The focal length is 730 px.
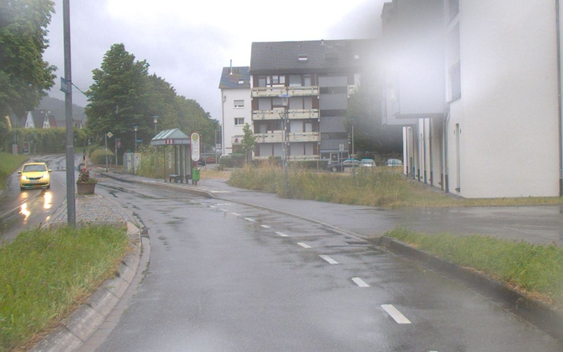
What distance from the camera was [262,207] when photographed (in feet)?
79.3

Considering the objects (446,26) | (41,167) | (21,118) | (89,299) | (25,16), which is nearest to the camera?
(89,299)

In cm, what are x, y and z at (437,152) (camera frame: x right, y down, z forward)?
(736, -103, 3436)

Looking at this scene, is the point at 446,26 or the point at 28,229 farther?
the point at 446,26

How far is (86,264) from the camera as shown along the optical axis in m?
9.09

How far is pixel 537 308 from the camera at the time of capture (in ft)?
23.9

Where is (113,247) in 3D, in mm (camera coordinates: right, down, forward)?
(-2481, 999, 10832)

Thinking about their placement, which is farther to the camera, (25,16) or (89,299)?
(25,16)

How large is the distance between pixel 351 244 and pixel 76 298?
708cm

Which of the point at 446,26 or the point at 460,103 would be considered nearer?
the point at 460,103

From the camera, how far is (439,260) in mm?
10431

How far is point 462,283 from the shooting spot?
936 cm

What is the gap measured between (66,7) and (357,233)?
6978 mm

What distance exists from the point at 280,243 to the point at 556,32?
15.8 meters

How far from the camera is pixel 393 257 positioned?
1140 cm

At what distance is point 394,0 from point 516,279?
2813 centimetres

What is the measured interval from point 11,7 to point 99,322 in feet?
172

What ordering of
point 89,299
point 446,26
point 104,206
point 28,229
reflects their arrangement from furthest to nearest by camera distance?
point 446,26 → point 104,206 → point 28,229 → point 89,299

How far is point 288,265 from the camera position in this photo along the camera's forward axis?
10.7 m

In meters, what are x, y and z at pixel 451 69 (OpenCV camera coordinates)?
(6.76, -4.04, 28.78)

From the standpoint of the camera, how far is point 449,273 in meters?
9.93

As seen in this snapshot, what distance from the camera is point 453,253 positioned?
10.2 metres

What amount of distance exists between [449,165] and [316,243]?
58.2ft
